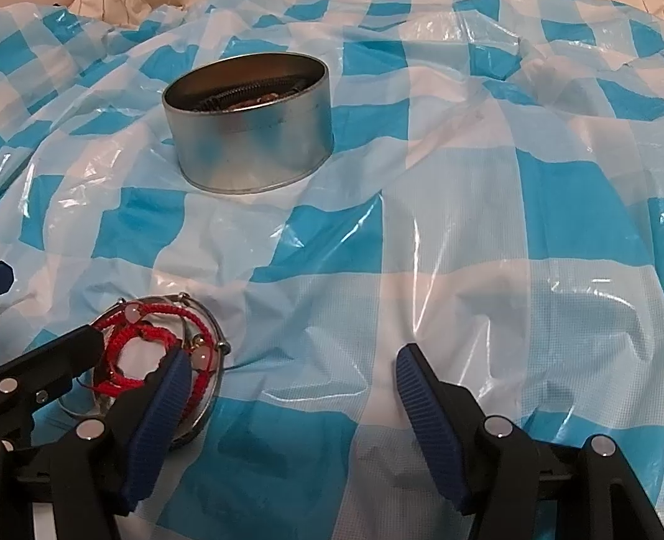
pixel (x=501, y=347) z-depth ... 11.3 centimetres.
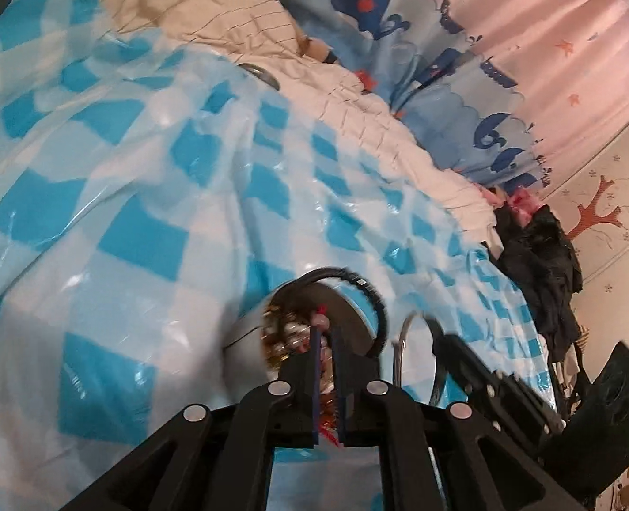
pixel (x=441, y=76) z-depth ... 73.0 centimetres.
